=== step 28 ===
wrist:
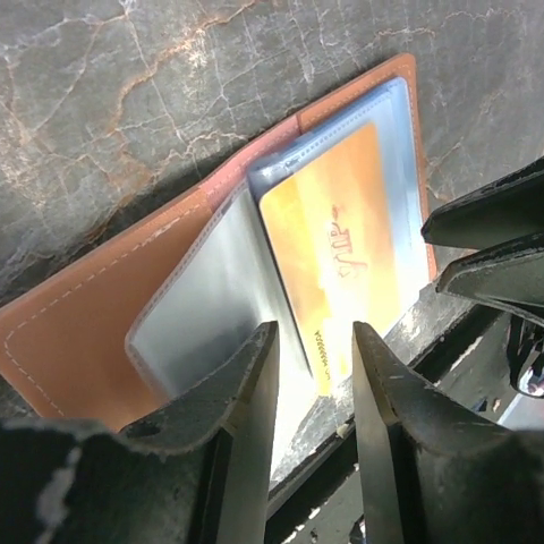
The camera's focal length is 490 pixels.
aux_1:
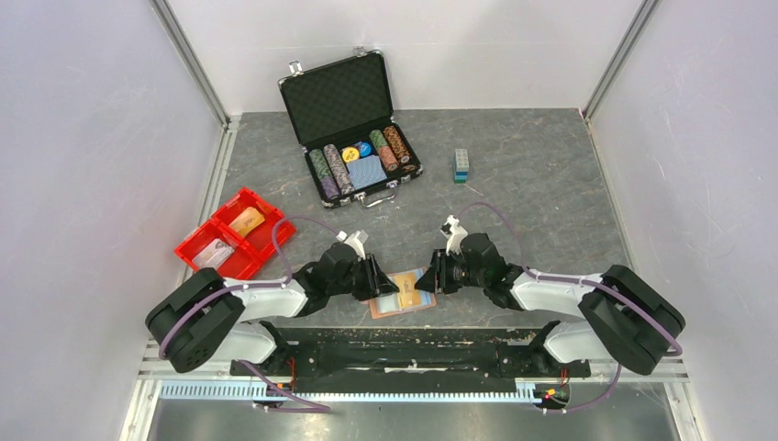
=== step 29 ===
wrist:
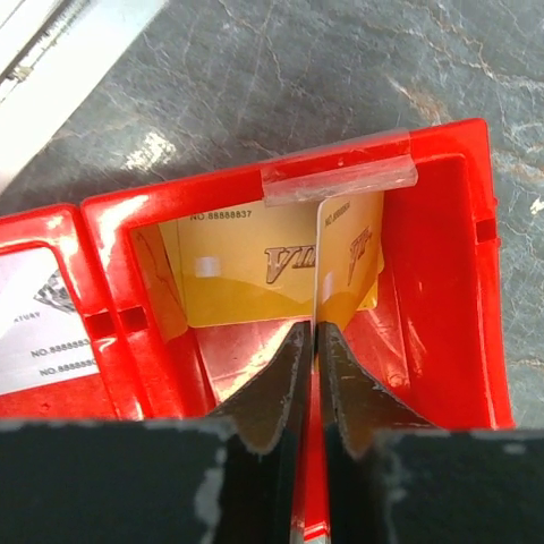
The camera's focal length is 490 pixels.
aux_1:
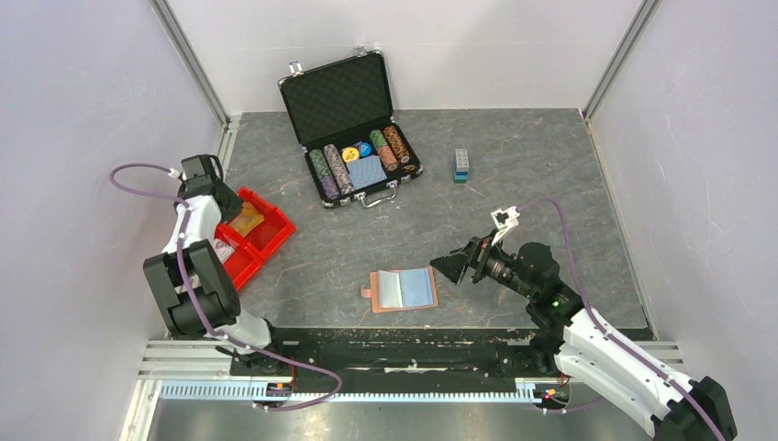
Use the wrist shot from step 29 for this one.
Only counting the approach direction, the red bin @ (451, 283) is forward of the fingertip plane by 3.0 cm.
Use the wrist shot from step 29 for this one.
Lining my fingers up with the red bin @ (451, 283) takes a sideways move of 4.9 cm to the right.
